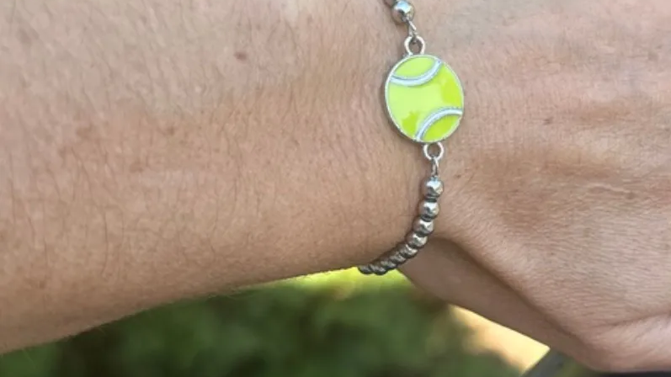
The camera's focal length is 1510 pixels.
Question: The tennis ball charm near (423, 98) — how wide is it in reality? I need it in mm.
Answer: roughly 17 millimetres

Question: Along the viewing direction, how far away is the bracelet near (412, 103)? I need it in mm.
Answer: The depth is 280 millimetres.

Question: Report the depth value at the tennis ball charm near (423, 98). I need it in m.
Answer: 0.281 metres from the camera.

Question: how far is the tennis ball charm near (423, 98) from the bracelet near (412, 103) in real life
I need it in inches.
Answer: My estimate is 0.1 inches.

